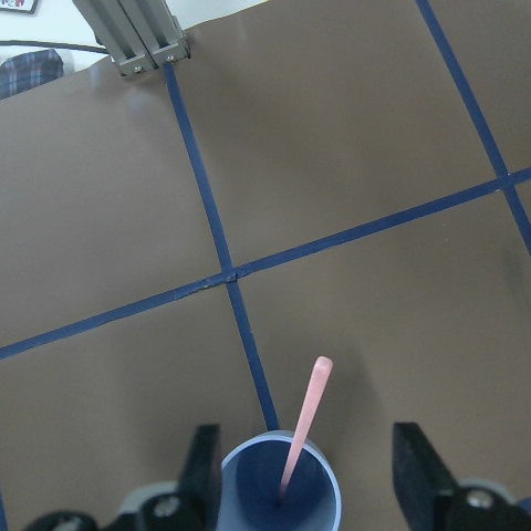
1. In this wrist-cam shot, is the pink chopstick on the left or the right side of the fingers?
right
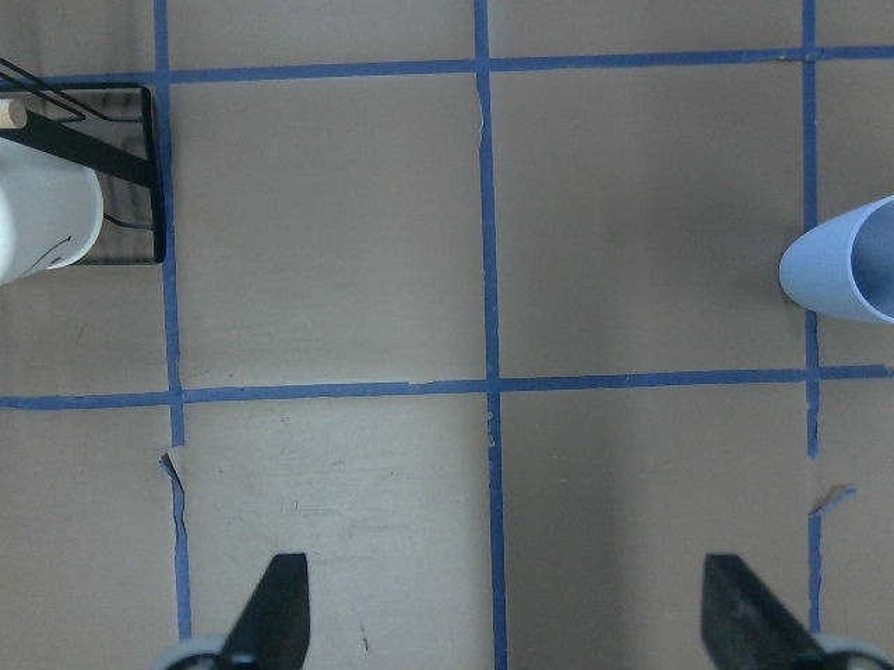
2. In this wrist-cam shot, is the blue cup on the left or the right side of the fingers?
right
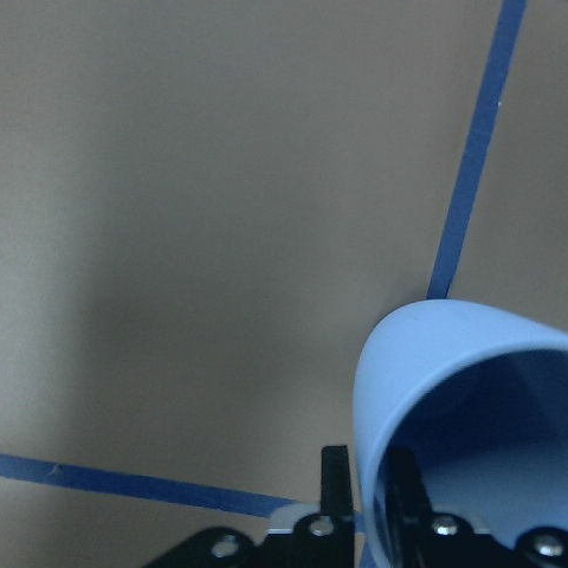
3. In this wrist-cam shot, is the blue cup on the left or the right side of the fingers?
right
